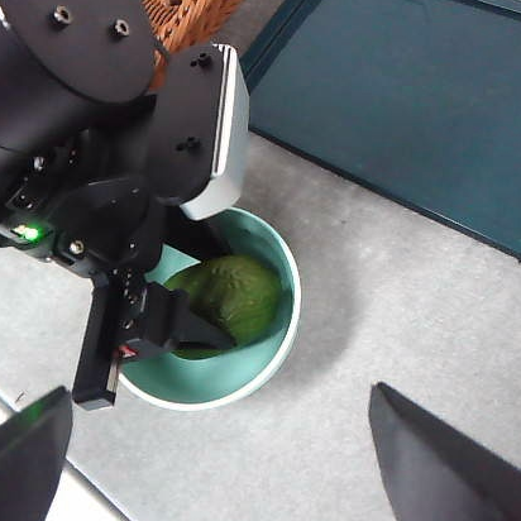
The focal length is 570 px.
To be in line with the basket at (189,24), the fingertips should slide 21 millimetres to the left.
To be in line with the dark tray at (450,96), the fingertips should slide 151 millimetres to the right.
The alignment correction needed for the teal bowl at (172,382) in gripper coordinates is 28 millimetres to the left and 111 millimetres down.
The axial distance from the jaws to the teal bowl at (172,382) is 180 millimetres.
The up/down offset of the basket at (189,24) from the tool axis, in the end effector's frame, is 85 millimetres up.
